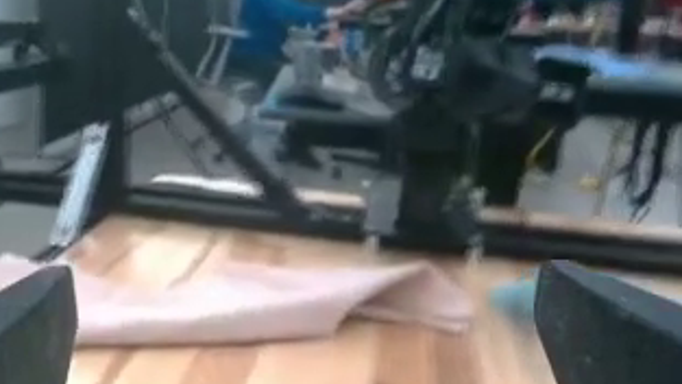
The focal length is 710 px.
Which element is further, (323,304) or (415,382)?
(323,304)

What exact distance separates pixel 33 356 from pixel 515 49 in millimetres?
576

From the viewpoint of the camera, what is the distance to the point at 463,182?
783mm

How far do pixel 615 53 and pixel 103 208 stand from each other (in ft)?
3.84

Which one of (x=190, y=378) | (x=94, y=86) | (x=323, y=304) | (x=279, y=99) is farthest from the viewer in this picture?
(x=279, y=99)

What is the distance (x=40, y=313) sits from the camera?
87 millimetres

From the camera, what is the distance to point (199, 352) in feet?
1.77

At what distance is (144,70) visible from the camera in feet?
2.53

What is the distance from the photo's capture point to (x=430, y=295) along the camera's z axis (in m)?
0.63

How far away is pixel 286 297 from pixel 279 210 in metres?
0.22

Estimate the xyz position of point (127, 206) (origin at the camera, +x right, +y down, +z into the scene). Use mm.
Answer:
(-253, 17, 812)

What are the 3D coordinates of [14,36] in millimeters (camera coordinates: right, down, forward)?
(-436, -208, 887)

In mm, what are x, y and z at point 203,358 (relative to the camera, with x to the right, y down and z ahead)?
(-105, 127, 533)

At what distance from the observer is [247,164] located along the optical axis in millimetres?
780

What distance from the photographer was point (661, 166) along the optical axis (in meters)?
1.55

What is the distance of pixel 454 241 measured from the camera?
78.1 centimetres

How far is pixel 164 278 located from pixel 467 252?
1.060 ft

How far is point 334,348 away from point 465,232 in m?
0.26

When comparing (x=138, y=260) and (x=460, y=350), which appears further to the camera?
(x=138, y=260)

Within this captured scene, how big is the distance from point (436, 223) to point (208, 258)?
24.8cm

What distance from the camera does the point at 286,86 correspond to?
4.162 feet

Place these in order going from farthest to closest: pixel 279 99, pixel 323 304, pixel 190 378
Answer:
pixel 279 99 → pixel 323 304 → pixel 190 378

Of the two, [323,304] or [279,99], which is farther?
[279,99]
